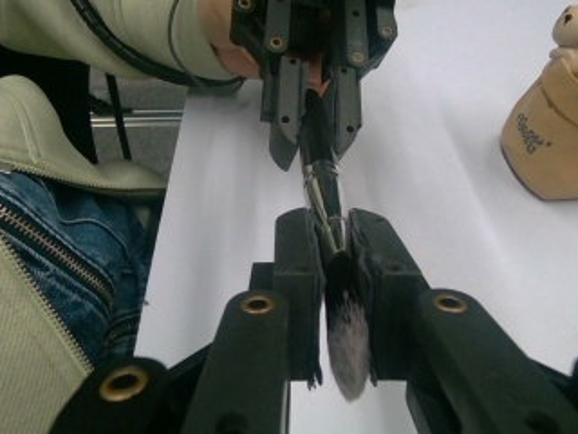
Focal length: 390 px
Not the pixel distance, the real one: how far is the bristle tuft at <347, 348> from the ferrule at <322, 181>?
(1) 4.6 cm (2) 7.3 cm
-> 1
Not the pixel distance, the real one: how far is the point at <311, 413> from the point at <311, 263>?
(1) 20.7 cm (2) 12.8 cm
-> 2
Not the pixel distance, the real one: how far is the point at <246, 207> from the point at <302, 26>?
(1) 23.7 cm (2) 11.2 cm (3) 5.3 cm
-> 2
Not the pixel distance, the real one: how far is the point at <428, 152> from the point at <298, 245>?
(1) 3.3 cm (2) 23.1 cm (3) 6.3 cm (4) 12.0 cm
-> 2
